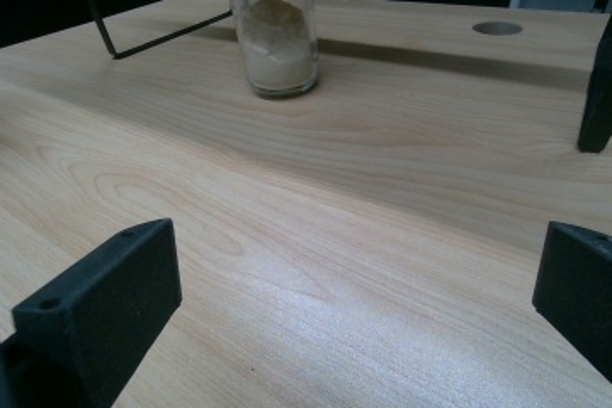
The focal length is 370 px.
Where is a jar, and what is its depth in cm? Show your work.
Location: (277, 46)
Endpoints: (241, 50), (316, 45)
Apparent size = √((316 − 241)² + (50 − 45)²) = 75 px
True size ≈ 7.0 cm
Depth = focal length × true size / apparent size = 370 × 7.0 / 75 = 34.5 cm
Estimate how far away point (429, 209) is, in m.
0.231
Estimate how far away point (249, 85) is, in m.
0.391
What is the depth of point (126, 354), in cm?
6.9
